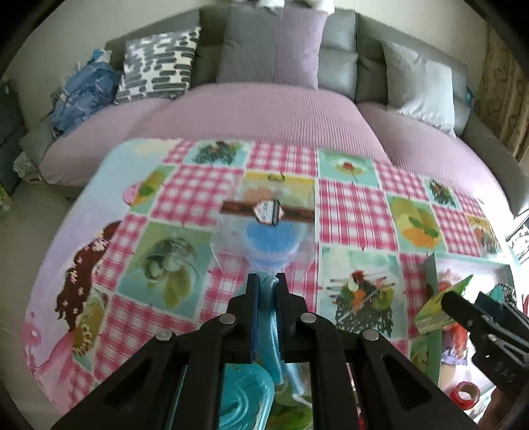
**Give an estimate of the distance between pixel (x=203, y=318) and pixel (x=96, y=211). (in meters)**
Approximately 0.279 m.

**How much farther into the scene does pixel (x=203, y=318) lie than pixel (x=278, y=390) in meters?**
Approximately 0.043 m.

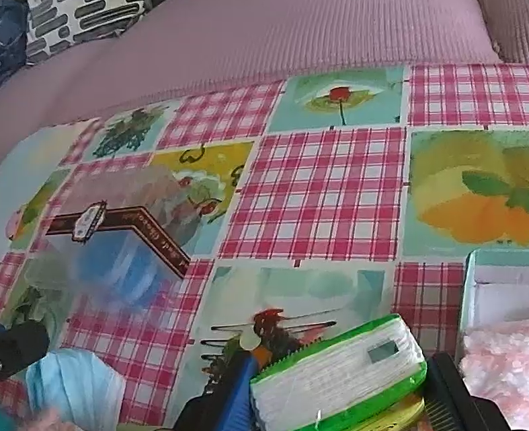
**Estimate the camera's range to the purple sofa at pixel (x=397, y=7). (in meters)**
Approximately 0.468 m.

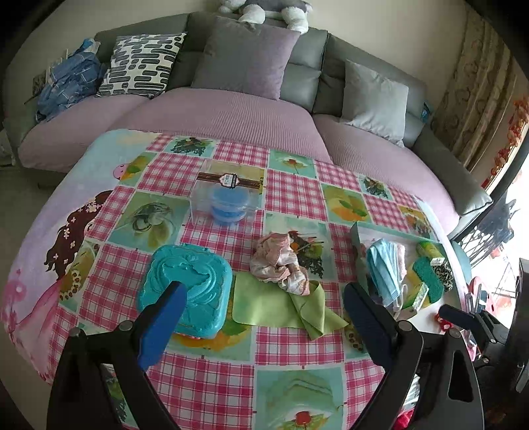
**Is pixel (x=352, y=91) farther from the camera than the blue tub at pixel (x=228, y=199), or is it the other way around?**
Pixel (x=352, y=91).

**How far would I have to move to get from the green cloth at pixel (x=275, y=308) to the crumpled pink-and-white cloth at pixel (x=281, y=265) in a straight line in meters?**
Approximately 0.057 m.

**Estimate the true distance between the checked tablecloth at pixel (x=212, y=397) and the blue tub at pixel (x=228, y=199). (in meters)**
Approximately 0.260 m.

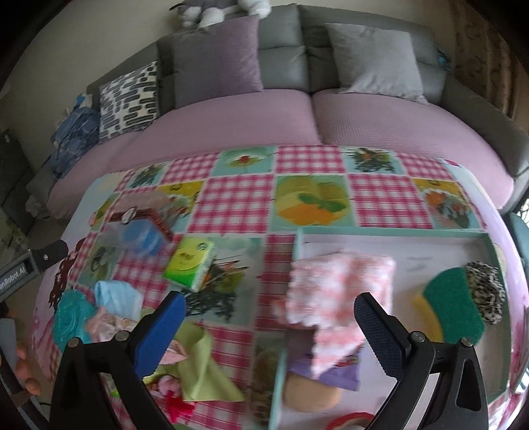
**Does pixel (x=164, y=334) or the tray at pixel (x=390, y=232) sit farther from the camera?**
The tray at pixel (x=390, y=232).

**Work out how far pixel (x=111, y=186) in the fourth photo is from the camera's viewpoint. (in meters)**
Approximately 0.423 m.

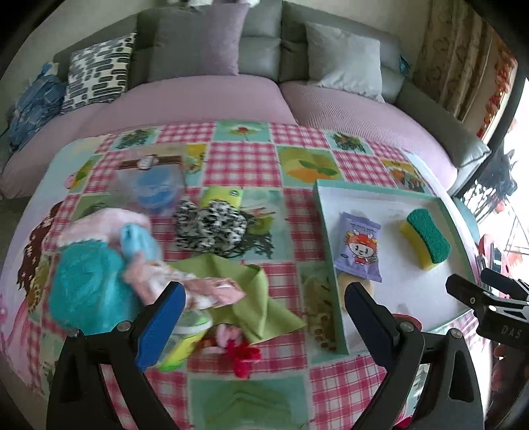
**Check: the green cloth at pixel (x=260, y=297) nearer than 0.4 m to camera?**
Yes.

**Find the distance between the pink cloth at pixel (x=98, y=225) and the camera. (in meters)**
Approximately 0.153 m.

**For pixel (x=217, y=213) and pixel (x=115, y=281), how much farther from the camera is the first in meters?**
Approximately 0.083 m.

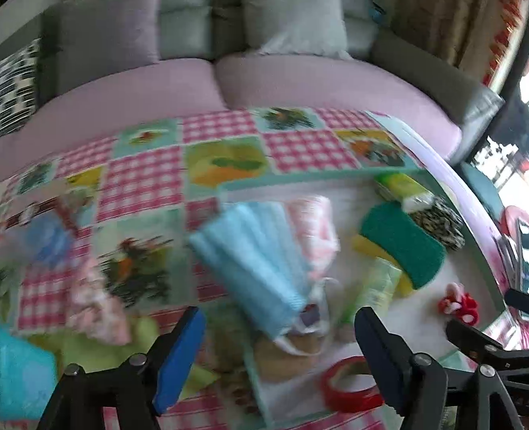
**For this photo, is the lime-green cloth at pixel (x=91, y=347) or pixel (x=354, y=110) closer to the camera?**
The lime-green cloth at pixel (x=91, y=347).

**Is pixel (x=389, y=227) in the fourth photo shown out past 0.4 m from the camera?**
No.

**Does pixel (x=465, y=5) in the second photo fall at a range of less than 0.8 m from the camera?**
Yes.

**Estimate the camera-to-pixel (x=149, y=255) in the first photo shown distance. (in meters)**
Approximately 0.235 m.

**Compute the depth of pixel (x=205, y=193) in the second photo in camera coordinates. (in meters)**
Approximately 0.338 m.

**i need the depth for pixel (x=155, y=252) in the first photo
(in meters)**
Approximately 0.238 m.

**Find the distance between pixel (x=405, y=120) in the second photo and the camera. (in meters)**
Approximately 0.308 m.

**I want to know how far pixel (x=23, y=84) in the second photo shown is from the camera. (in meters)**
Approximately 0.918 m.

